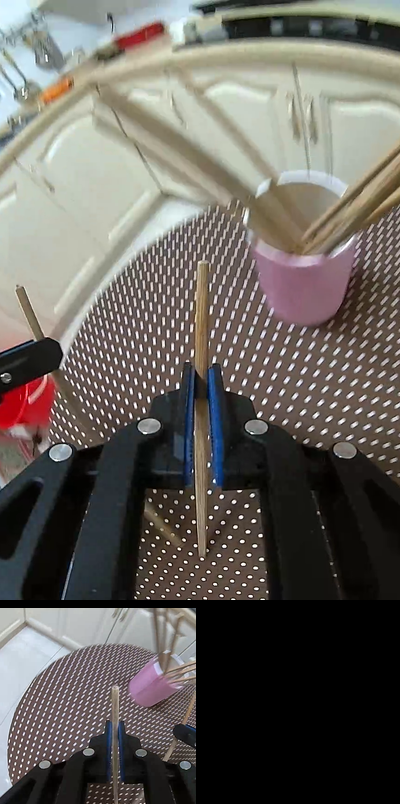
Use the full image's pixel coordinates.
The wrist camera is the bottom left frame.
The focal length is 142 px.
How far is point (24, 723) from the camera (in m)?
0.208
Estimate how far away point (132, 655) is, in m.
0.368
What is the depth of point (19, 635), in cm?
98.5
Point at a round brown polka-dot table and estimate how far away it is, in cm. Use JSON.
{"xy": [59, 713], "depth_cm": 24.1}
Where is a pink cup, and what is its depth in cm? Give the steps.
Position in the image: (149, 688)
Edges: (139, 671), (164, 699)
Size in pixels = sqrt((164 - 139)**2 + (699 - 671)**2) = 38 px
True size ~ 7.3 cm
Depth = focal length * true size / size in pixels = 142 * 7.3 / 38 = 27.3 cm
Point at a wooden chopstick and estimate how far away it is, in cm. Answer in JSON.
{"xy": [115, 708], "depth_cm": 11.9}
